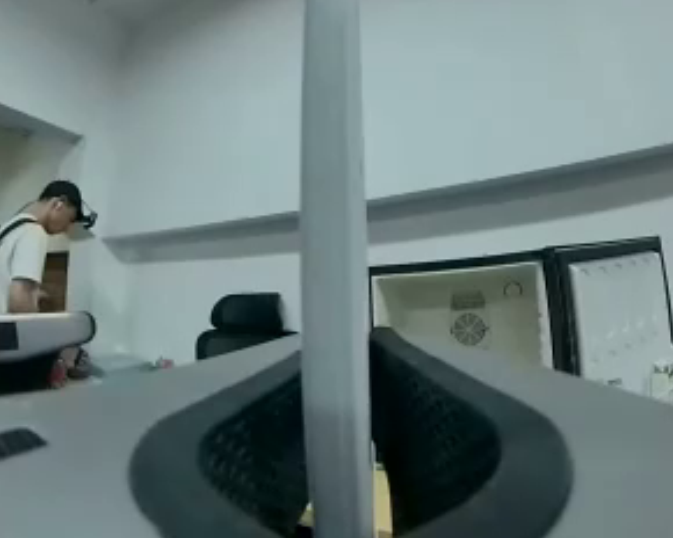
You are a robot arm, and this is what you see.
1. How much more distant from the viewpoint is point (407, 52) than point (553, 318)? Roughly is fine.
~0.55 metres.
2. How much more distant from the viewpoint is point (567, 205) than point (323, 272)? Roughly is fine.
~0.91 metres.
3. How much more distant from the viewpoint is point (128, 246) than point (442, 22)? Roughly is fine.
~0.95 metres.
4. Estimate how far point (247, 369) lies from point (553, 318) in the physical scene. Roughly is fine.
~0.65 metres.
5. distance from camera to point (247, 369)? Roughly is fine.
~0.09 metres.
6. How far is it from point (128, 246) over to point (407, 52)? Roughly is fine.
~1.91 metres.
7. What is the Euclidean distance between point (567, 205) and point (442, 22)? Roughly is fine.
~0.83 metres.
